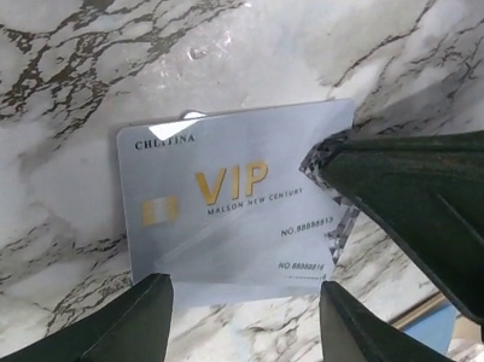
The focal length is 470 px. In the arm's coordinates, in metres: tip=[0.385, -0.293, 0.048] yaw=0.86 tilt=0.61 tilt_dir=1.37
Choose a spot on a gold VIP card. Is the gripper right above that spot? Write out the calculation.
Gold VIP card: at (225, 214)
Where the gripper would land: (204, 248)
Error right in the image ~ 0.009 m
Error up in the image ~ 0.011 m
Image right, in the arm's axes = (cos(yaw), sin(yaw)) = (cos(0.86), sin(0.86)) = (0.652, 0.758)
Image up, in the arm's axes = (-sin(yaw), cos(yaw)) = (-0.758, 0.652)
Move = error right * image right + error up * image up = 0.009 * (0.652, 0.758) + 0.011 * (-0.758, 0.652) = (-0.002, 0.014) m
Goal = tip + move = (0.385, -0.293) + (-0.002, 0.014) = (0.383, -0.279) m
Distance to move = sqrt((-0.002)**2 + 0.014**2) = 0.014 m
Lined up (within 0.02 m)? 0.014 < 0.02, so yes
